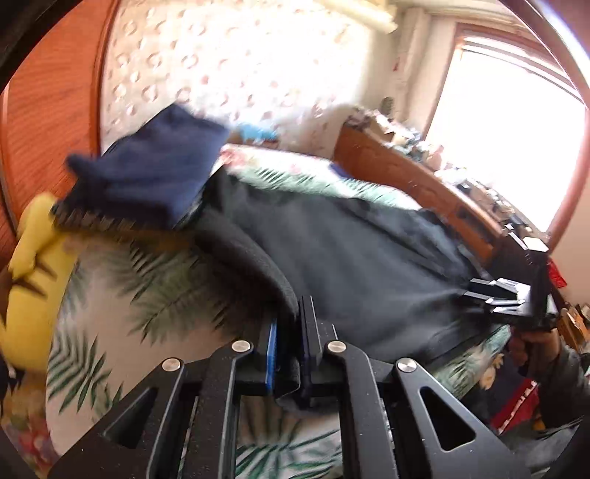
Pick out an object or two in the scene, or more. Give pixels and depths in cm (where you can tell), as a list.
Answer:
- black garment [350, 258]: 27.2 cm
- bed [147, 279]: 17.7 cm
- yellow plush toy [33, 276]

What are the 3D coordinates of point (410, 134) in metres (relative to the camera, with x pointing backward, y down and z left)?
(-1.595, -0.970, -1.041)

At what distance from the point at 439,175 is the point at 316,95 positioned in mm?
1280

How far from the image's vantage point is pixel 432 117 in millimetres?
1452

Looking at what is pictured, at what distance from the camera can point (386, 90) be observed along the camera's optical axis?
5.885 feet

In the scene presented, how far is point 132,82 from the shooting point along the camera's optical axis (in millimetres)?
1145

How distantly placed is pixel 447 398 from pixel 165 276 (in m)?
0.22

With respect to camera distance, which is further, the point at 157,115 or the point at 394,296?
the point at 157,115

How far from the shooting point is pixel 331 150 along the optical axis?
7.118ft

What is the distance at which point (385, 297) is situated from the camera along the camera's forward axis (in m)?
0.23

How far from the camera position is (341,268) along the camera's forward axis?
0.25m

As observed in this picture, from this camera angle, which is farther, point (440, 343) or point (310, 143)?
point (310, 143)

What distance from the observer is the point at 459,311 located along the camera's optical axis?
241 millimetres

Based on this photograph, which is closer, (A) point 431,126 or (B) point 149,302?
(B) point 149,302

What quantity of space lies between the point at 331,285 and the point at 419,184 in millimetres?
1478

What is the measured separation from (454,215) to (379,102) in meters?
1.56

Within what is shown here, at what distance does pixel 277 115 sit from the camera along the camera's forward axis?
5.902 feet

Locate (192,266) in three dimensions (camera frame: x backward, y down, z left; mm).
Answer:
(-203, 19, 93)
